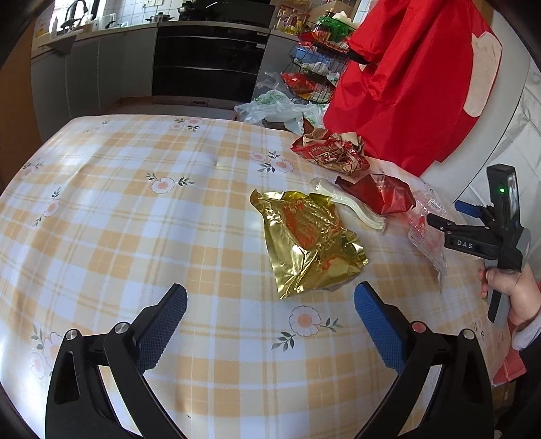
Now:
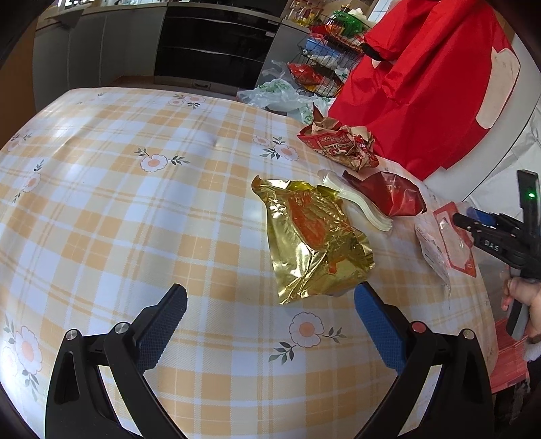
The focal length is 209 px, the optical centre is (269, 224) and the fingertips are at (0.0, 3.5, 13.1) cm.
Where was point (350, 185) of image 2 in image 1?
[341, 190]
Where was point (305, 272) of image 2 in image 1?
[299, 270]
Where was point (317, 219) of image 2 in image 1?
[309, 224]
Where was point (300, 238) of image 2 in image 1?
[293, 242]
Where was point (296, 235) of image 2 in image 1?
[290, 239]
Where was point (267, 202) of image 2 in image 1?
[264, 212]
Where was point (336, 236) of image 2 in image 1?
[326, 237]
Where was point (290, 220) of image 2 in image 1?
[284, 226]
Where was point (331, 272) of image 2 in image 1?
[324, 269]
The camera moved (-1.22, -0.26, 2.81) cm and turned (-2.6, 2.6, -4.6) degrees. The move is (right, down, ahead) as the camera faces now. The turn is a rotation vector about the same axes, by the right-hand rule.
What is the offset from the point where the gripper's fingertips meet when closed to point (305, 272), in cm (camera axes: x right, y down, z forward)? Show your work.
In image 1: (299, 270)
Lens distortion: small
Corrected for the turn = (299, 270) rotated by (2.6, -2.6, 4.6) degrees = (286, 262)
Shift in x = 286 - 305 = -19 px
Pixels from centre = 286 - 269 = 17 px
Depth = (focal length · move right - pixels from centre · move ahead) / shift = (209 · (-1.22) - 17 · 2.81) / (-19) = (-254.98 - 47.77) / (-19) = -302.75 / (-19) = 15.9 cm
Right of the camera ≈ 2.9 cm
Down from the camera ≈ 3.8 cm
From the fingertips = (right, down, depth) - fingertips = (2.9, 3.8, 15.9) - (0.0, 3.5, 13.1) = (2.9, 0.3, 2.8) cm
Is that point where the fingertips would close? no
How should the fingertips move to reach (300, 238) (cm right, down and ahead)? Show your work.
In image 1: (293, 242)
Lens distortion: small
Corrected for the turn = (293, 242) rotated by (2.6, -2.6, 4.6) degrees = (282, 234)
Shift in x = 282 - 300 = -18 px
Pixels from centre = 282 - 269 = 13 px
Depth = (focal length · move right - pixels from centre · move ahead) / shift = (209 · (-1.22) - 13 · 2.81) / (-18) = (-254.98 - 36.53) / (-18) = -291.51 / (-18) = 16.2 cm
Right of the camera = (x - centre x) · depth / focal length = (300 - 269) · 16.2 / 209 = 2.4 cm
Down from the camera = (y - centre y) · depth / focal length = (238 - 224) · 16.2 / 209 = 1.1 cm
From the fingertips = (right, down, depth) - fingertips = (2.4, 1.1, 16.2) - (0.0, 3.5, 13.1) = (2.4, -2.4, 3.1) cm
Is that point where the fingertips would close? no
